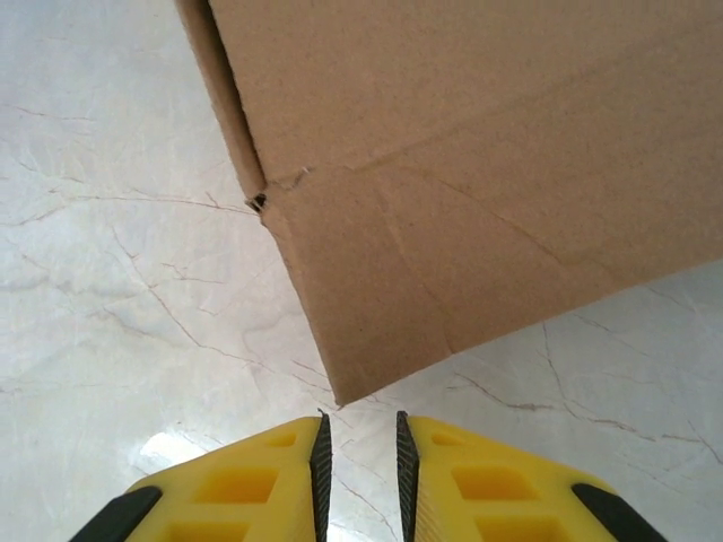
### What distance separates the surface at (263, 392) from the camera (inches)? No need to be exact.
about 6 in

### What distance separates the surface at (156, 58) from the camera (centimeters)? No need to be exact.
about 18 cm

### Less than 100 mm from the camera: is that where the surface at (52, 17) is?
no

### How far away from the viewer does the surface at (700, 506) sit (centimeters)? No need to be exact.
about 12 cm

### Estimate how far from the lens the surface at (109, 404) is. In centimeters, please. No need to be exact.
about 16 cm

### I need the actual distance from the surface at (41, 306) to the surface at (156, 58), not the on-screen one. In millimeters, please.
about 110 mm

